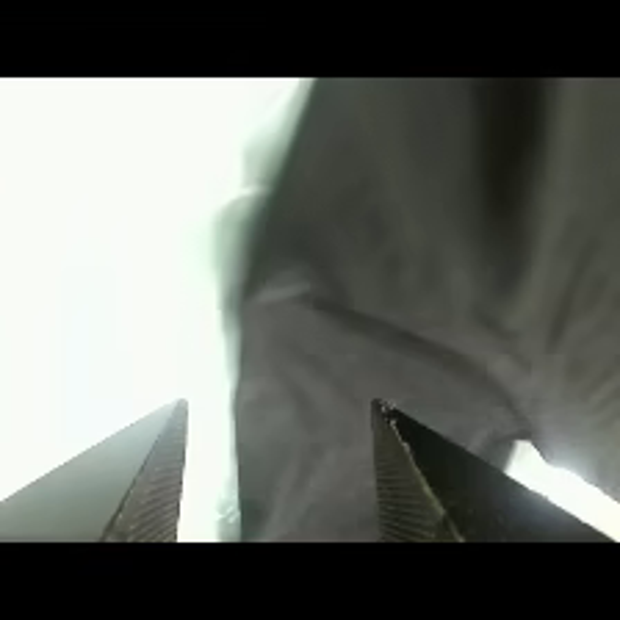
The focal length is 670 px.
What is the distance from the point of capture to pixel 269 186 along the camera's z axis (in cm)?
18.1

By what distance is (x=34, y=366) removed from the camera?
17.8 cm

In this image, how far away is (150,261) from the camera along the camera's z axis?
0.176 m

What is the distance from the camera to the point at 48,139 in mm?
143

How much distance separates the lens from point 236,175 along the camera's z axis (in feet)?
0.568

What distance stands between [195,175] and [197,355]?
0.206ft

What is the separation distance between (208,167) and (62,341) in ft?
0.200

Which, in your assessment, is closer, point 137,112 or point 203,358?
point 137,112

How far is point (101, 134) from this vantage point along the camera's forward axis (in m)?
0.148

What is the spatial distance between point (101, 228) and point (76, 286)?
0.69 inches

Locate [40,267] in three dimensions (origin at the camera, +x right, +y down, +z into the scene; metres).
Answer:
(-0.060, -0.013, 0.161)

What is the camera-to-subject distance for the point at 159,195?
6.50 inches

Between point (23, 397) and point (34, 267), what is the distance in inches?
1.65

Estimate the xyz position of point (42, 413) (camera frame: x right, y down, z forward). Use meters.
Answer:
(-0.070, 0.027, 0.189)

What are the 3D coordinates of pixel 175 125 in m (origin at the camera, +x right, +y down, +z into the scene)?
(-0.027, -0.046, 0.156)

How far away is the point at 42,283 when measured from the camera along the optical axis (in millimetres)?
164

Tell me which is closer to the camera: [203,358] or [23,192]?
[23,192]

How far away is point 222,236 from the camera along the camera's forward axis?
7.21 inches

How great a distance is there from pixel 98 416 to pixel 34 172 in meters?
0.083
